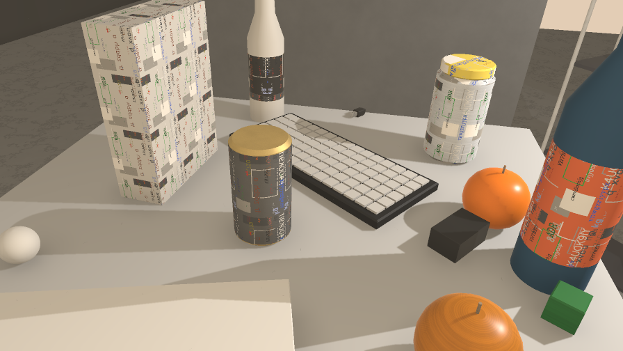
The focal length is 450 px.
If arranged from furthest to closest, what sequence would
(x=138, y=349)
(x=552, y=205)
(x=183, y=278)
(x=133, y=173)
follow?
(x=133, y=173) → (x=183, y=278) → (x=552, y=205) → (x=138, y=349)

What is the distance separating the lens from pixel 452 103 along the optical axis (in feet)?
2.037

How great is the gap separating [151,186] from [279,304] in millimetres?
259

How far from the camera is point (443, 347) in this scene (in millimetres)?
323

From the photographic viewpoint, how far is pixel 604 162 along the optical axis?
371 mm

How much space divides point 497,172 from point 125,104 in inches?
16.91

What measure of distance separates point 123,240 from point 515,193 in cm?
44.2

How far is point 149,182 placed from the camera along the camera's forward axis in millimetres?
545

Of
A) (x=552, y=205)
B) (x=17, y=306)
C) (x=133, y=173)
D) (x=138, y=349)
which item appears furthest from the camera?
(x=133, y=173)

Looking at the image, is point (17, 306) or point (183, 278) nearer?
point (17, 306)

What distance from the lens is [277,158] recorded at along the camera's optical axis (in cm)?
44.4

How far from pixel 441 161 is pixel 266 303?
1.314ft

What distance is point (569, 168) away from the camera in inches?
15.42

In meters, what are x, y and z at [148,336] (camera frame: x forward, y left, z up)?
(0.345, 0.126, -0.124)

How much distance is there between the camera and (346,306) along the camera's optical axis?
1.411 feet

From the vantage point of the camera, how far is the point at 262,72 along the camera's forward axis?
2.382 ft

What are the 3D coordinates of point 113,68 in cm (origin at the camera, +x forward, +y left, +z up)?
(47.6, 21.1, 11.4)

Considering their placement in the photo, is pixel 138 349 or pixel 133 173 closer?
pixel 138 349

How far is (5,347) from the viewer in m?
0.332

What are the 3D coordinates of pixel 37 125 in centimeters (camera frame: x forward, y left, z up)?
(227.5, 139.4, 25.3)

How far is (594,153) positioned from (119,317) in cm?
41.3

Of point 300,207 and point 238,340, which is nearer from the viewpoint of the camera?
point 238,340

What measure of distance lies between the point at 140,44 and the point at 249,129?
0.142 meters
